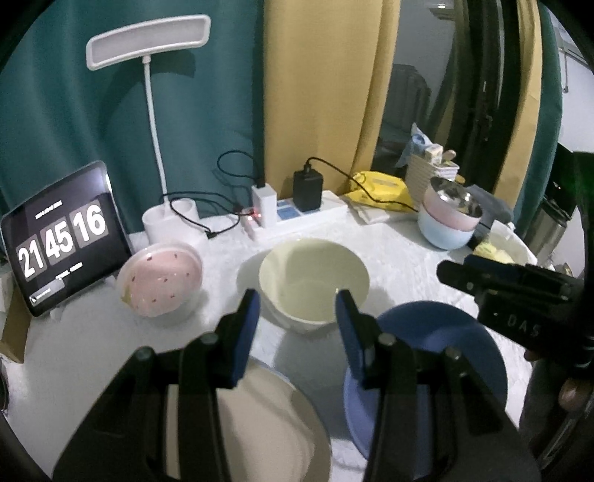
How far is the surface at <312, 246> away from the power strip at <297, 218>?
around 4.4 in
How far is the pink speckled bowl at <161, 278> away from the beige plate at <267, 418>?
around 9.0 in
How far is the cream bowl at <314, 281> away from the surface at <262, 394>?
around 6.3 in
